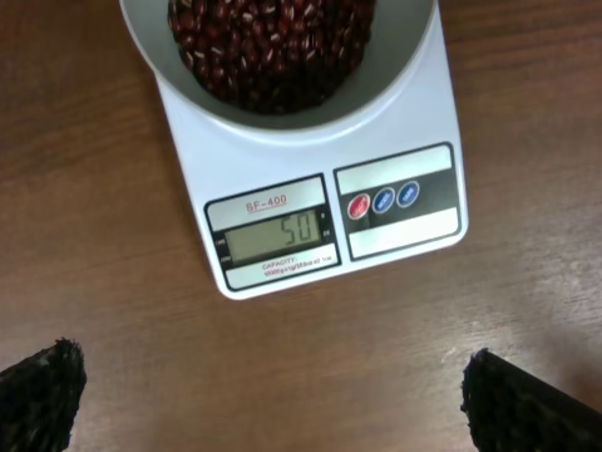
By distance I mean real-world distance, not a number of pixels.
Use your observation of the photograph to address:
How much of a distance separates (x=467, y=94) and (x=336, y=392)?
205mm

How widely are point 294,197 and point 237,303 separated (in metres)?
0.078

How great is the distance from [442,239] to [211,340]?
0.155m

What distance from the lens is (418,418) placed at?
0.917 feet

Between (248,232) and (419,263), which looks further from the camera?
(419,263)

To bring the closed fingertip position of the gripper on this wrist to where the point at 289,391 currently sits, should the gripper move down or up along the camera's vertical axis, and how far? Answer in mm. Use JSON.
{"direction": "down", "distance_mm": 74}

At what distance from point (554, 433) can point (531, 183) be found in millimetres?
224

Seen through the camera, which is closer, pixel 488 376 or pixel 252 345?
pixel 488 376

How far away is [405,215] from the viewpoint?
0.779 ft

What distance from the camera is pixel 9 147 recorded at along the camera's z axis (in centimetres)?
22.6

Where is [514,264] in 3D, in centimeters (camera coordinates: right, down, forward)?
(13.8, 2.5, 26.9)

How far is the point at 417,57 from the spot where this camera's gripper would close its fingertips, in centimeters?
12.5

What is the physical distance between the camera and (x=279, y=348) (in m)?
0.261

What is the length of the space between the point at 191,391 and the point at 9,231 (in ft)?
0.486

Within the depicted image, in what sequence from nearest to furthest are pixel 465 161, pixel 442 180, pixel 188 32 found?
pixel 188 32, pixel 442 180, pixel 465 161

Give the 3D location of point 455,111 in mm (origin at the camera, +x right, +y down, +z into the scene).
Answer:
(85, -63, 227)

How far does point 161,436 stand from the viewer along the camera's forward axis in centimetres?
26.2

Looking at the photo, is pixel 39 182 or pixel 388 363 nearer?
pixel 39 182

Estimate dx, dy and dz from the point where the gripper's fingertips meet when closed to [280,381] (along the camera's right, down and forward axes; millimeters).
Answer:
(-8, 67, 170)

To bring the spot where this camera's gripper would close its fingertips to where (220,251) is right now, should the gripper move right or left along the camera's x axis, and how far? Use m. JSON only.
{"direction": "left", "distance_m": 0.040}

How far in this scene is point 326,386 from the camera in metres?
0.269

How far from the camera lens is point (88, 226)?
237 mm

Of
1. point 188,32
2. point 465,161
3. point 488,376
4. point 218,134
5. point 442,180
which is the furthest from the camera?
point 465,161

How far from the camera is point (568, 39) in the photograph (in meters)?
0.250

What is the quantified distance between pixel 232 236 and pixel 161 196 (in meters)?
0.052

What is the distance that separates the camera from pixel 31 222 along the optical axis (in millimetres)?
233

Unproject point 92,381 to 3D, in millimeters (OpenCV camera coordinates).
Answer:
(-133, 99, 251)
